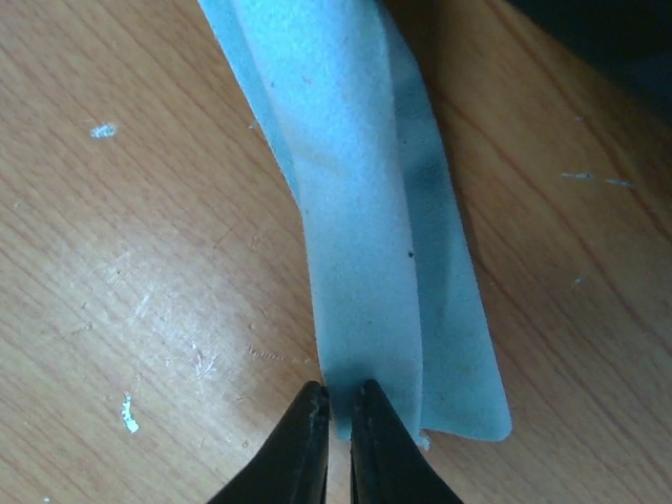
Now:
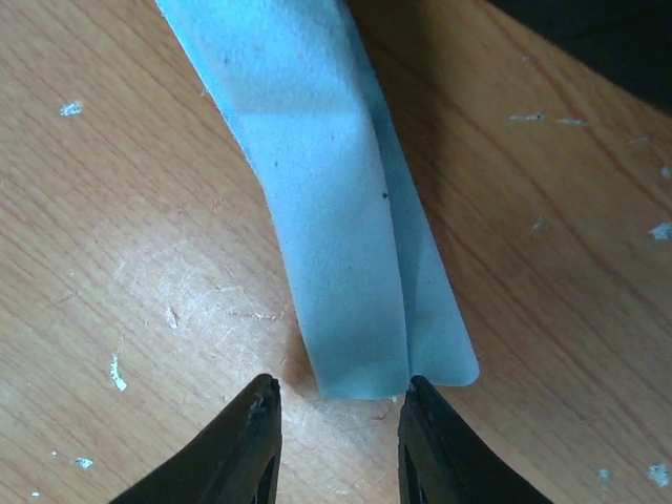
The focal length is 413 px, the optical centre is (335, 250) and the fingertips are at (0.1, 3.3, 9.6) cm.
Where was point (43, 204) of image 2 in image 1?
[62, 229]
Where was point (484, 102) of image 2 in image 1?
[537, 157]
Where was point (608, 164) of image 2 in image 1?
[650, 225]
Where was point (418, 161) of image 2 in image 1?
[469, 210]
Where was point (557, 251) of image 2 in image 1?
[596, 306]
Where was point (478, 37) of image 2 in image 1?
[535, 93]
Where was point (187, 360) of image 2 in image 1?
[209, 402]
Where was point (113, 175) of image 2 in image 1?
[145, 204]
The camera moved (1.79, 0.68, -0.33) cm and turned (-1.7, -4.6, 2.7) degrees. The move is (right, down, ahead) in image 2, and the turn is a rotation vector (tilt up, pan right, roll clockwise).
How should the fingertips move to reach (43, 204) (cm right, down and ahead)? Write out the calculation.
Same point in image 1: (62, 229)
Lens distortion: small
With the camera's turn undone = (62, 229) rotated by (1.7, 4.6, -2.7) degrees = (106, 230)
Disparity in x = 106 - 43 = 63 px
Pixels from centre = 106 - 335 = -229 px
Depth = (focal length · move right - pixels from centre · move ahead) / disparity = (413 · 1.79 - (-229) · (-0.33)) / 63 = (739.27 - 75.57) / 63 = 663.7 / 63 = 10.5 cm
Right of the camera = (x - centre x) · depth / focal length = (43 - 335) · 10.5 / 413 = -7.4 cm
Down from the camera = (y - centre y) · depth / focal length = (204 - 250) · 10.5 / 413 = -1.2 cm
Offset = (right, down, depth) - fingertips = (-7.4, -1.2, 10.5) - (0.1, 3.3, 9.6) = (-7.5, -4.5, 0.9) cm
Would closing now pinch that exact spot? no
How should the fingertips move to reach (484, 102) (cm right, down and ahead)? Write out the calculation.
Same point in image 1: (537, 157)
Lens distortion: small
With the camera's turn undone = (537, 157) rotated by (1.7, 4.6, -2.7) degrees = (576, 129)
Disparity in x = 576 - 484 = 92 px
Pixels from centre = 576 - 335 = 241 px
Depth = (focal length · move right - pixels from centre · move ahead) / disparity = (413 · 1.79 - 241 · (-0.33)) / 92 = (739.27 - (-79.53)) / 92 = 818.8 / 92 = 8.9 cm
Right of the camera = (x - centre x) · depth / focal length = (484 - 335) · 8.9 / 413 = 3.2 cm
Down from the camera = (y - centre y) · depth / focal length = (102 - 250) · 8.9 / 413 = -3.2 cm
Offset = (right, down, depth) - fingertips = (3.2, -3.2, 8.9) - (0.1, 3.3, 9.6) = (3.1, -6.5, -0.7) cm
Would closing now pinch that exact spot? no
